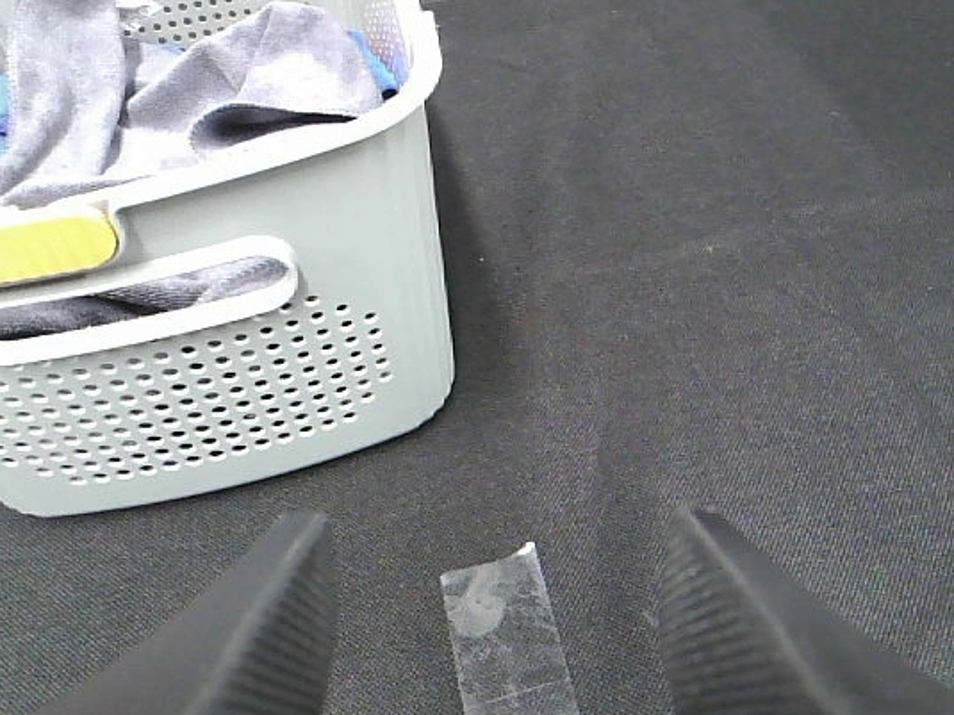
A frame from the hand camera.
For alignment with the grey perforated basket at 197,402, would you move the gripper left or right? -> I'd say left.
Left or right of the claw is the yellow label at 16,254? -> Left.
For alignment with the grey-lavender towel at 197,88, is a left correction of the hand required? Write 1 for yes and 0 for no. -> 1
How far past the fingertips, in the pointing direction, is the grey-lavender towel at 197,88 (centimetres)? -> About 41.0 centimetres, forward only.
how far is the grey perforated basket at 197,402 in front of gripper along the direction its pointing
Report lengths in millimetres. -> The grey perforated basket at 197,402: 233 millimetres.
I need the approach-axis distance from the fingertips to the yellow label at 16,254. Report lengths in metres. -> Around 0.170 metres forward.
